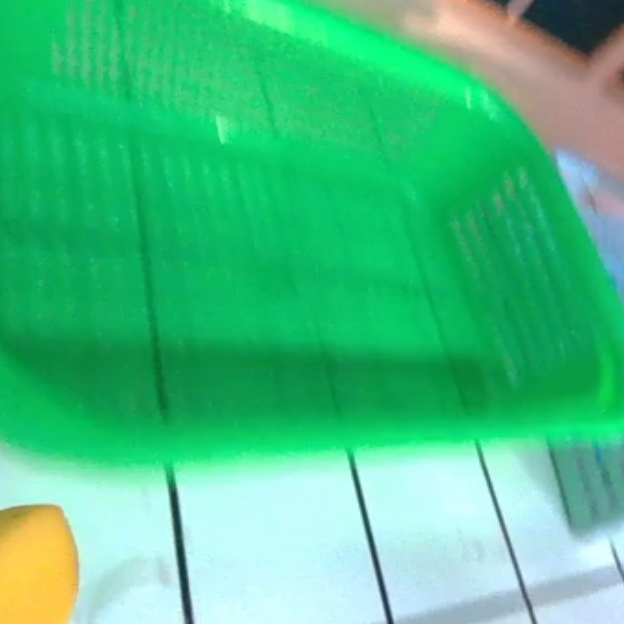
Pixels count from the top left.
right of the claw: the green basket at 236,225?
No
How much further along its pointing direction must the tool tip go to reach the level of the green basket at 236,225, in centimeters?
About 31.2 centimeters.
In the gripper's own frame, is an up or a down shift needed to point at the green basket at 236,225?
Down.
